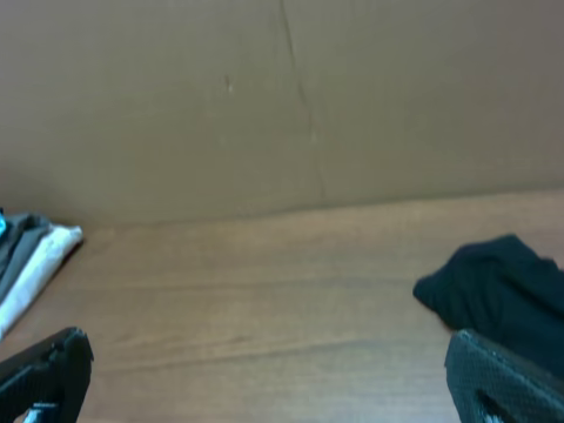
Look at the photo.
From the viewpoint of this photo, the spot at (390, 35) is 48.2 centimetres away.
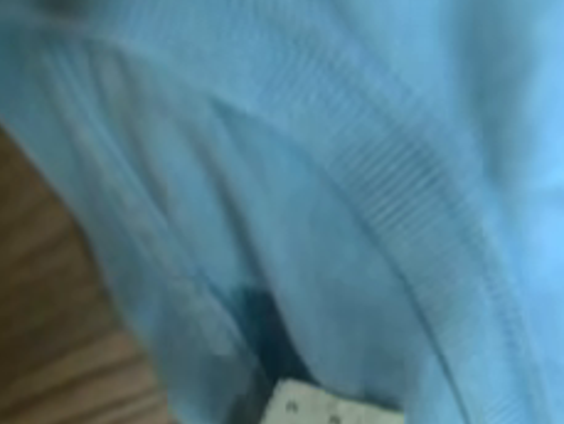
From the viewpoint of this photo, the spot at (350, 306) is 14.6 centimetres away.
